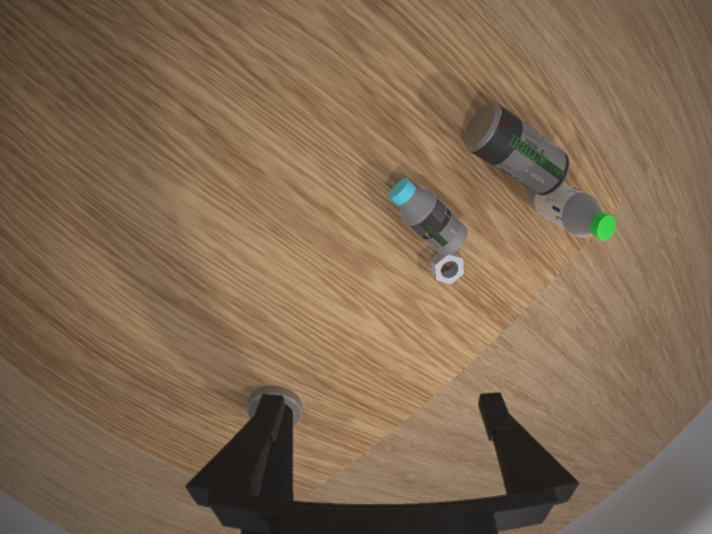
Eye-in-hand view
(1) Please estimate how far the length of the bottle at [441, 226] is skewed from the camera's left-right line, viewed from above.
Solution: 42 deg
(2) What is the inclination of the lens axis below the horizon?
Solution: 64 deg
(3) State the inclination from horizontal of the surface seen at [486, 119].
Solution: 90 deg
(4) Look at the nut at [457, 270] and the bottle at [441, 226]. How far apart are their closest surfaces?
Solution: 1.0 cm
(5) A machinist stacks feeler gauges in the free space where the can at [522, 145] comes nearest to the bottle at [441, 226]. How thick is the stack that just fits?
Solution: 6.4 cm
